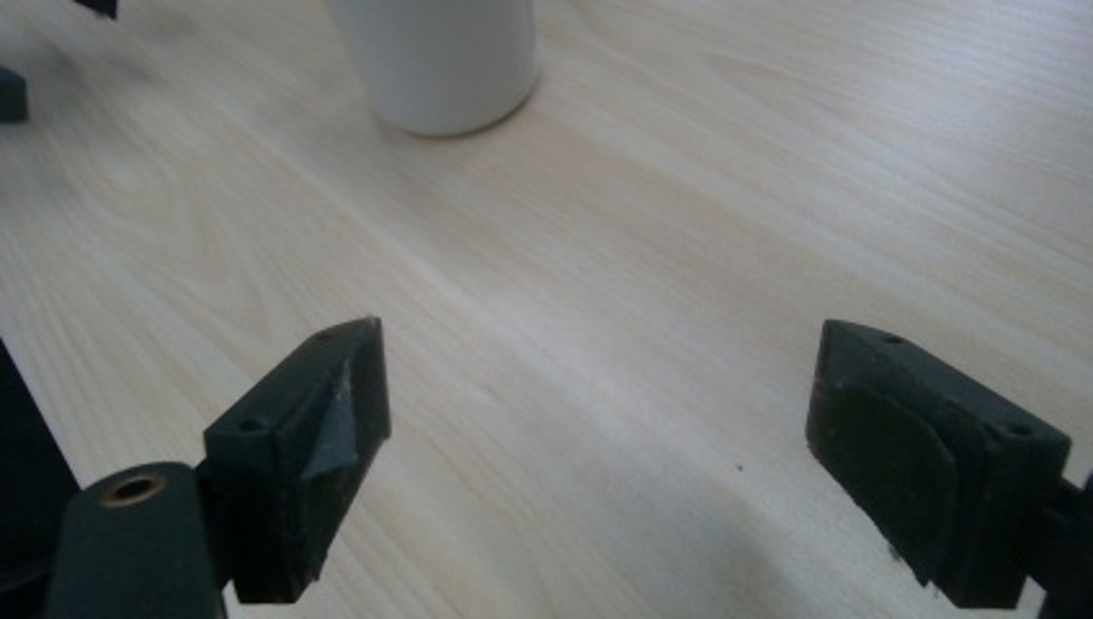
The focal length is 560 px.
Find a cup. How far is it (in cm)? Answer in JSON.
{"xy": [442, 52], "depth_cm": 18.5}
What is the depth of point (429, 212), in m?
0.20
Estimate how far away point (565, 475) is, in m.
0.14
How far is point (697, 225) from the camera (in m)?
0.18
